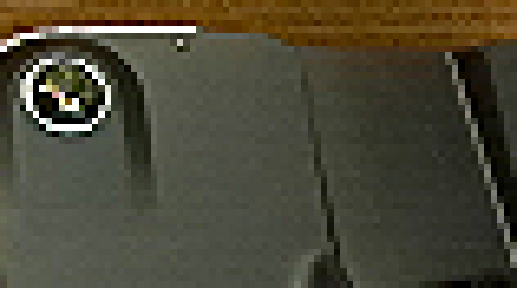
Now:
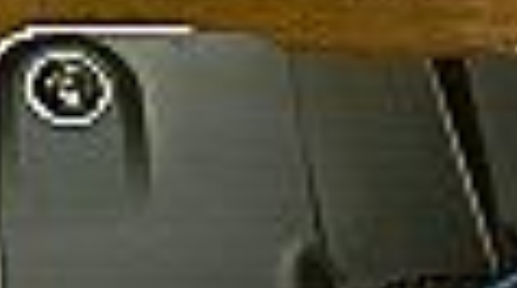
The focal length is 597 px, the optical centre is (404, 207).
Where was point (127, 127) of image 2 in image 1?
[128, 132]
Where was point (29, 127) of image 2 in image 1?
[27, 135]
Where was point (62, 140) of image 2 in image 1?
[61, 148]
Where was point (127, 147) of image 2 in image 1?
[129, 153]
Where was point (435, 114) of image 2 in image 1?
[454, 106]
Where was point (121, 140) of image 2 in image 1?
[122, 146]
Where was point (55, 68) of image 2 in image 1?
[53, 74]
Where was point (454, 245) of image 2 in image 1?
[476, 250]
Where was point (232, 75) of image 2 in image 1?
[239, 75]
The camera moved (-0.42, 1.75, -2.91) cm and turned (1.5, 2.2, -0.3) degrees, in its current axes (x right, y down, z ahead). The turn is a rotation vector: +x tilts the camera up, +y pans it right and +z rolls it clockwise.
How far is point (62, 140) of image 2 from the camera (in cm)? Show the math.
Match in image 1: (61, 148)
Lens distortion: small
Corrected for the turn = (61, 148) rotated by (-1.5, -2.2, 0.3) degrees = (31, 161)
Shift in x = 31 − 62 = -31 px
Pixels from centre = 31 − 404 = -373 px
Depth = (focal length × move right − pixels from centre × move ahead) / shift = (597 × (-0.42) − (-373) × (-2.91)) / (-31) = (-250.74 − 1085.43) / (-31) = -1336.17 / (-31) = 43.1 cm
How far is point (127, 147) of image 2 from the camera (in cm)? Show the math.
Match in image 1: (129, 153)
Lens distortion: small
Corrected for the turn = (129, 153) rotated by (-1.5, -2.2, 0.3) degrees = (102, 166)
Shift in x = 102 − 127 = -25 px
Pixels from centre = 102 − 404 = -302 px
Depth = (focal length × move right − pixels from centre × move ahead) / shift = (597 × (-0.42) − (-302) × (-2.91)) / (-25) = (-250.74 − 878.82) / (-25) = -1129.56 / (-25) = 45.2 cm
